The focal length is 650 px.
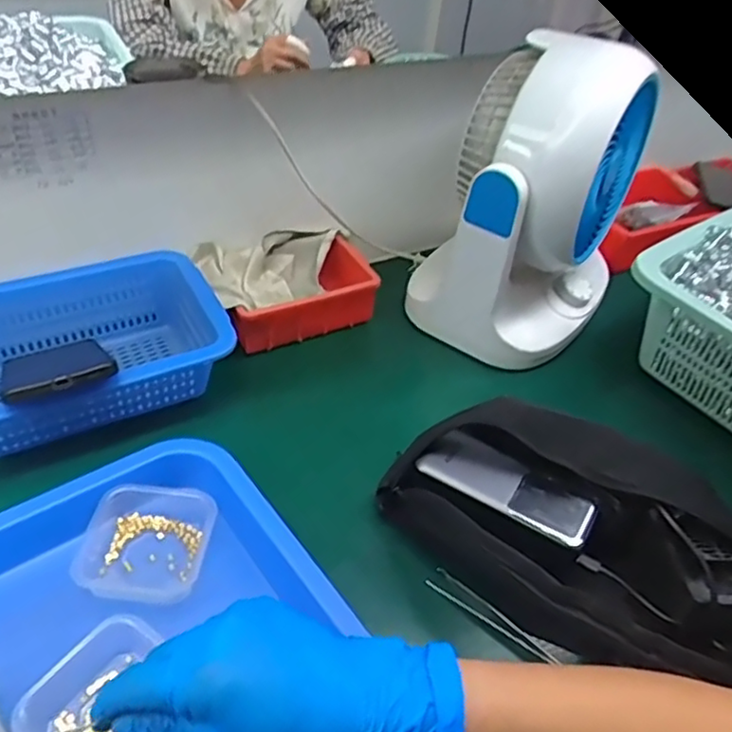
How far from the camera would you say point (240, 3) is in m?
1.27

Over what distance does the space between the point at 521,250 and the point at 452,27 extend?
87.37 inches

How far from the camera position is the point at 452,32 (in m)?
2.48

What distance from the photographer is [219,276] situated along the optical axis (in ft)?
2.03

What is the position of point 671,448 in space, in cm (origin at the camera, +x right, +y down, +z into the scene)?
(30.8, 8.4, 65.1)

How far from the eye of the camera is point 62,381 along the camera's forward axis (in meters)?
0.45

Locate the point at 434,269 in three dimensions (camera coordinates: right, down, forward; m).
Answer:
(0.068, -0.095, 0.641)

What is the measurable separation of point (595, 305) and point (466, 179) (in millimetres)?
206

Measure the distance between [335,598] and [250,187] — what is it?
0.40 m

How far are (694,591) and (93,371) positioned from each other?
43.5 cm

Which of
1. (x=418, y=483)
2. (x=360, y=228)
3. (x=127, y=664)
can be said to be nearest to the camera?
(x=127, y=664)

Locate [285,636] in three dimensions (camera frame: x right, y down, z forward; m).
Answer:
(-0.038, 0.127, 0.303)

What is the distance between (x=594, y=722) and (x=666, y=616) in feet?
0.45

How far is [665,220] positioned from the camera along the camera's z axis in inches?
30.39

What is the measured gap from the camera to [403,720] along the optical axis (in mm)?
288

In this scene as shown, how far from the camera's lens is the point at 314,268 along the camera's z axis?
673mm

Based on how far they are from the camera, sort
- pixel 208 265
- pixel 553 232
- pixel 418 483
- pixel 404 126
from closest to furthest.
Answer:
pixel 418 483 → pixel 553 232 → pixel 208 265 → pixel 404 126

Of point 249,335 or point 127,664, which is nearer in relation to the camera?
point 127,664

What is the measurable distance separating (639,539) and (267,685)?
29.6 centimetres

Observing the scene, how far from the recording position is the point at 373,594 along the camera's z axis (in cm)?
48.9

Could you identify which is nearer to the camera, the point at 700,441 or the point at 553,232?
the point at 553,232

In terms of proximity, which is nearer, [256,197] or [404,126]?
[256,197]

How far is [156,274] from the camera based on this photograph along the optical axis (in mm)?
599
